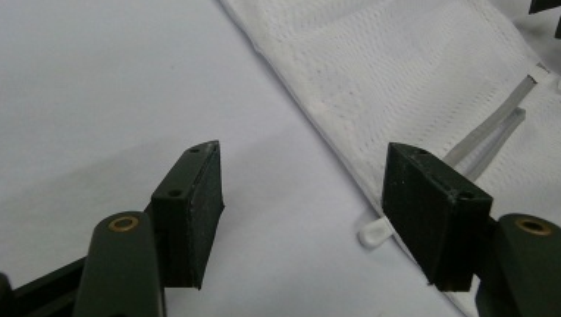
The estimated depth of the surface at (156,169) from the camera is 5.2 inches.
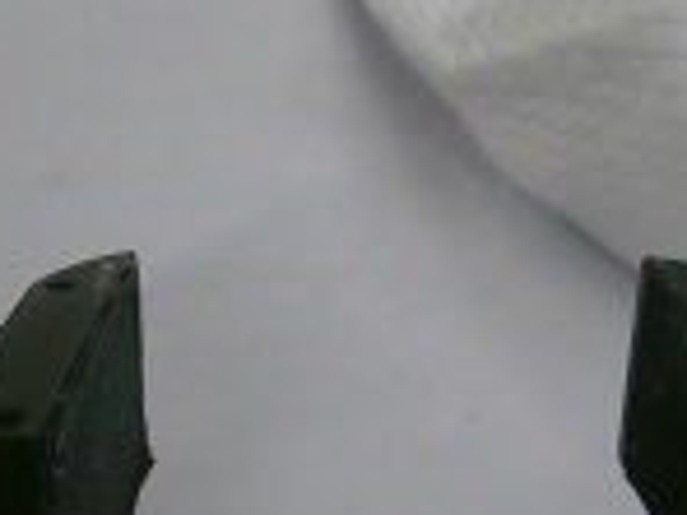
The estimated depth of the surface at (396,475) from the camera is 6.5 inches.
